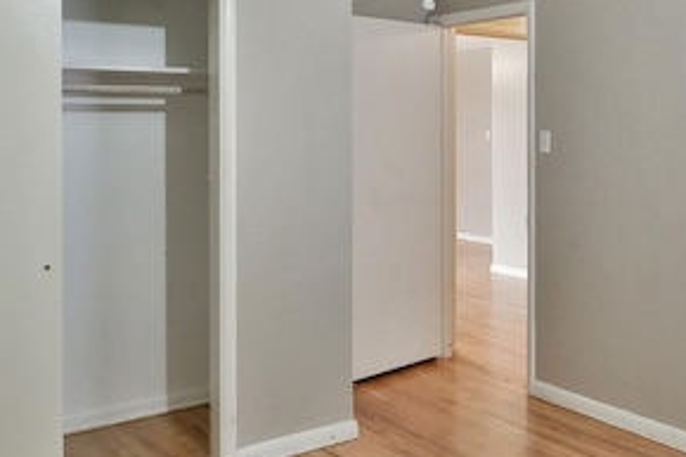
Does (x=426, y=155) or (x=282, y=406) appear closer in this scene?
(x=282, y=406)

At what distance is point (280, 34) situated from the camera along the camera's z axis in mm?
3476

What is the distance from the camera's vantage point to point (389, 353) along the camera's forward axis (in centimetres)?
474

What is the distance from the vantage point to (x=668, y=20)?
3.33 m

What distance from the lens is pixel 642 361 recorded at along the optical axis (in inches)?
144

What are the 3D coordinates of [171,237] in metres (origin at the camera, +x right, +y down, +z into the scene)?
(-0.87, 0.03, 4.37)

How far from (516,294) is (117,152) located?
3.71 m

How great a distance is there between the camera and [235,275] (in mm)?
3505

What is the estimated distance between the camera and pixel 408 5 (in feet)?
15.7

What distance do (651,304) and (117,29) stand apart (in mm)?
2977

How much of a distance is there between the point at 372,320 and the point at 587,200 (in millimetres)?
1482

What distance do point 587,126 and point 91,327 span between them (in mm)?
2659

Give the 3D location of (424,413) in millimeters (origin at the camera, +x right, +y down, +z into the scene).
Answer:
(435, 927, 4121)

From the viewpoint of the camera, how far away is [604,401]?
387 centimetres

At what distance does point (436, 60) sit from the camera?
4690 millimetres

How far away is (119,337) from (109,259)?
0.40 meters

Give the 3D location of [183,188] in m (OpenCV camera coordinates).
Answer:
(-0.82, -0.23, 4.36)

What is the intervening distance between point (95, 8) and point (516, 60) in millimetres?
4537

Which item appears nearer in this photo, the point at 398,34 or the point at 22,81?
the point at 22,81

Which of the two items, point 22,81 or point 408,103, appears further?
point 408,103

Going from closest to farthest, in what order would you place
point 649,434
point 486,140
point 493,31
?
1. point 649,434
2. point 493,31
3. point 486,140

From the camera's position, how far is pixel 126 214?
4.25m

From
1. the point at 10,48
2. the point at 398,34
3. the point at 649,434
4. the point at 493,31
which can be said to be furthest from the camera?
the point at 493,31
